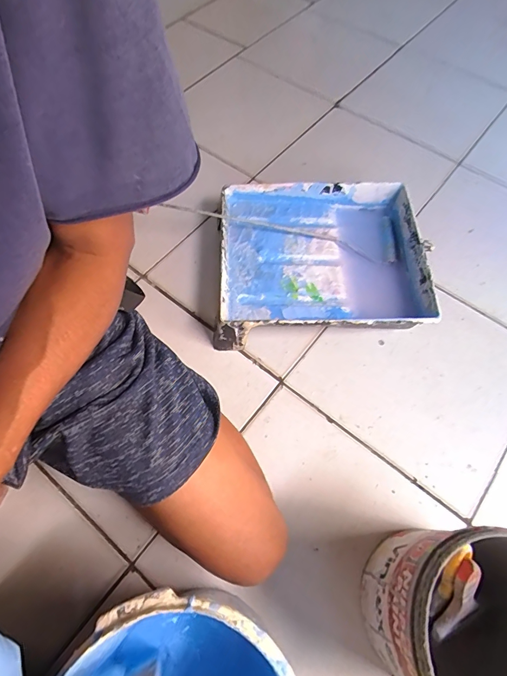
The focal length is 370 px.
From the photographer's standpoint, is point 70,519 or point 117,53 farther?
point 70,519

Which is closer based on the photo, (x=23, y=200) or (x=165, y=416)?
(x=23, y=200)

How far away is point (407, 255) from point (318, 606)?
1.799ft

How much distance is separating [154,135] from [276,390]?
42.0cm

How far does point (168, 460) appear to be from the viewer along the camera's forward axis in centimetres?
37.4

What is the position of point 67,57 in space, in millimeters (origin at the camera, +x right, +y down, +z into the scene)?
(-88, -133, 176)

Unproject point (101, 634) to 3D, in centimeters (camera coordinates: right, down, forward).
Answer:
(-12.2, 23.7, 29.5)

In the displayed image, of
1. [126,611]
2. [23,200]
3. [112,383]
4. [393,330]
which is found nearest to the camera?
[23,200]

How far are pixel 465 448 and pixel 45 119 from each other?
60.6 cm

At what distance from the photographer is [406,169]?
874mm

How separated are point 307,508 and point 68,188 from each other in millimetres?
470

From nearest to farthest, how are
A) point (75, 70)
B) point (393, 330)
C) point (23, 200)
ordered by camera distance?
point (75, 70) < point (23, 200) < point (393, 330)

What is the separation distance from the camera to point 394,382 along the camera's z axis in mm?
590

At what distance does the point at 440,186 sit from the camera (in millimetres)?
801

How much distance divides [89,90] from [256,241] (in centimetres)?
47.5

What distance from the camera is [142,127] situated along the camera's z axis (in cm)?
21.9

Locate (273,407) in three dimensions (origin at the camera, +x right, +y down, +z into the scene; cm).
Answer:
(3.0, 10.7, 56.8)

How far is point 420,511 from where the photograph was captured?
50.7cm

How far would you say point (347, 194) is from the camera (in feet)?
2.246

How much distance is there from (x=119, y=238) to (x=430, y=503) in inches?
20.35

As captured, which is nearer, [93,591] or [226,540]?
[226,540]

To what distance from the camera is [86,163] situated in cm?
22.5

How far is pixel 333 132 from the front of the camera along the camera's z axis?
34.55 inches
